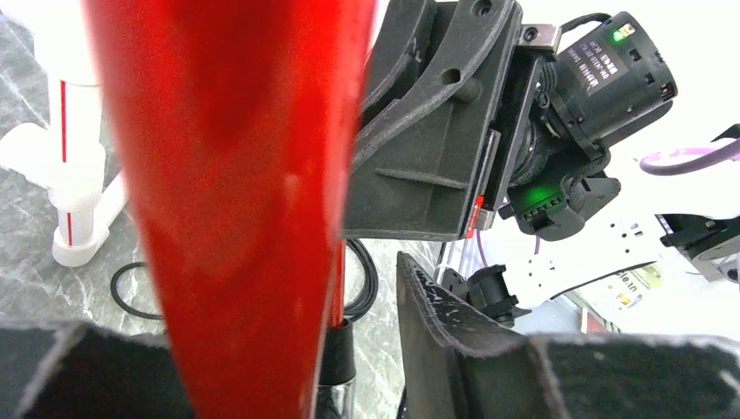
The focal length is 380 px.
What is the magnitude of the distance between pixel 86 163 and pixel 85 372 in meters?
0.28

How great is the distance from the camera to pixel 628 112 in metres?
0.20

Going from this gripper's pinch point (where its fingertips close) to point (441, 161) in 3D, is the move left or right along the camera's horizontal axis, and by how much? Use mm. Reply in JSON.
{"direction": "right", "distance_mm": 36}

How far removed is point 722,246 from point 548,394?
1.628 ft

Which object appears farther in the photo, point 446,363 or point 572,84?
point 572,84

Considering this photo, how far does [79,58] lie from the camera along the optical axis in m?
0.18

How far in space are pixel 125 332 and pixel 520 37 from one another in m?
0.43

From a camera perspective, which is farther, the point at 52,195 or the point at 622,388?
the point at 52,195

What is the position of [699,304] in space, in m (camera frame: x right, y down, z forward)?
(0.784, 0.219, 0.884)

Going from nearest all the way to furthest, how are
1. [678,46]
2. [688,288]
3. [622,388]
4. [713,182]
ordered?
1. [622,388]
2. [713,182]
3. [678,46]
4. [688,288]

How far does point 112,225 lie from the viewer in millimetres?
423

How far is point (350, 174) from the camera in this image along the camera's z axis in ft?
0.40

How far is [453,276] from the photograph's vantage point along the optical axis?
0.69 meters

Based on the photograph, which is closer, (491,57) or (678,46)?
(491,57)

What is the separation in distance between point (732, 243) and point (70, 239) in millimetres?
639

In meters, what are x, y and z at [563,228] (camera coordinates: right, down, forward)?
(0.137, 0.012, 0.265)

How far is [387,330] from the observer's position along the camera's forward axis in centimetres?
56.1

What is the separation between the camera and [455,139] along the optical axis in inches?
6.08

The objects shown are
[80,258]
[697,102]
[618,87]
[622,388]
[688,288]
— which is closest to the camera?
[622,388]

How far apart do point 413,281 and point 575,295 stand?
0.97 metres

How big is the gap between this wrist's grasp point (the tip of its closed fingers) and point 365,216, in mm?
24

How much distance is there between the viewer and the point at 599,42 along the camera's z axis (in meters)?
0.20

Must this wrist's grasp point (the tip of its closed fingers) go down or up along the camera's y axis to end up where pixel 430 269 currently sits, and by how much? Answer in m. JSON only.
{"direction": "down", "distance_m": 0.087}

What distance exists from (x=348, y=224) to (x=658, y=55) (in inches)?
7.27

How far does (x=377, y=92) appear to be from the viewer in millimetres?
148

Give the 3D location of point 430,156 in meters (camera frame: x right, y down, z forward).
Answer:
(0.025, -0.022, 0.151)

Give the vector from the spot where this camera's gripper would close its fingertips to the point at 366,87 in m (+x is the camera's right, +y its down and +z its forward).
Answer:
(0.005, -0.067, 0.001)
